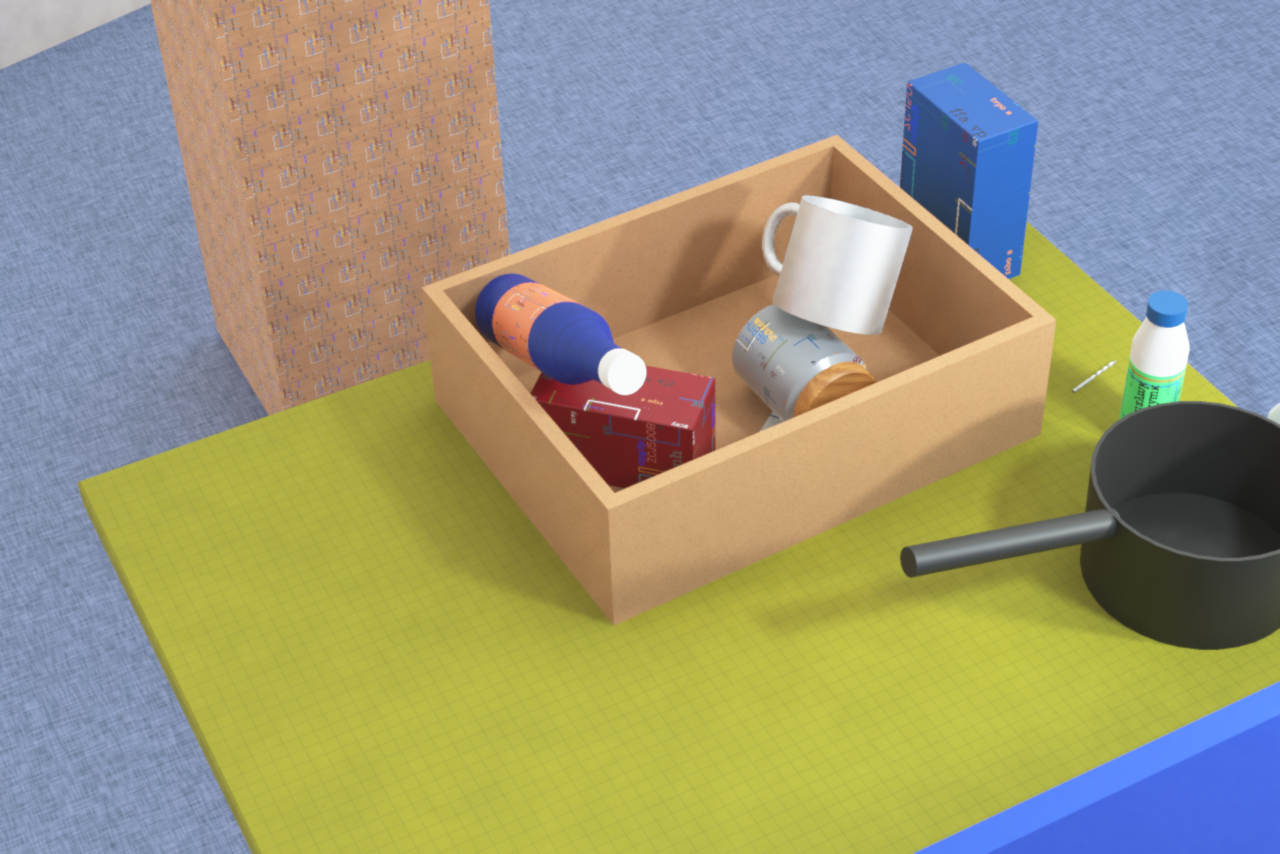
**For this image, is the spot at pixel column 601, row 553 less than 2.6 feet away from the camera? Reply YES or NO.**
NO

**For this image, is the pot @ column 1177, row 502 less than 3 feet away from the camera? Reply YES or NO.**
NO

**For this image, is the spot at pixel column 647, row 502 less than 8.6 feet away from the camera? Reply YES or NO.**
YES

